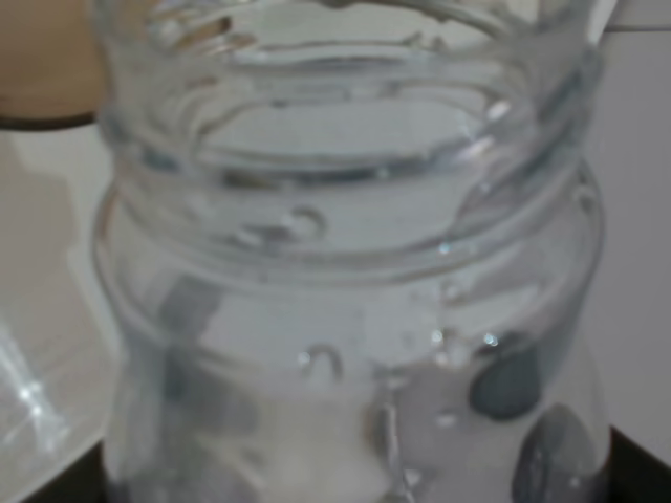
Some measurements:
**Question:** Please report the distance between the lens and the spot at pixel <630, 408>.
a: 70.7 cm b: 35.3 cm
**Answer:** b

**Question:** depth of the spot at pixel <3, 245>
a: 13.3 cm b: 20.4 cm c: 8.7 cm
**Answer:** b

**Question:** the depth at the spot at pixel <651, 371>?
a: 113.2 cm b: 63.7 cm c: 35.8 cm
**Answer:** c

**Question:** What is the distance between the camera and the spot at pixel <652, 395>?
a: 35.6 cm b: 61.7 cm c: 20.5 cm
**Answer:** a

**Question:** Distance from the spot at pixel <652, 395> to the spot at pixel <630, 408> (cm)?
**Answer:** 1.5 cm.

**Question:** How far would I have to move to get from the spot at pixel <651, 371> to the spot at pixel <3, 245> in a straight line?
a: 19.9 cm b: 32.7 cm
**Answer:** b

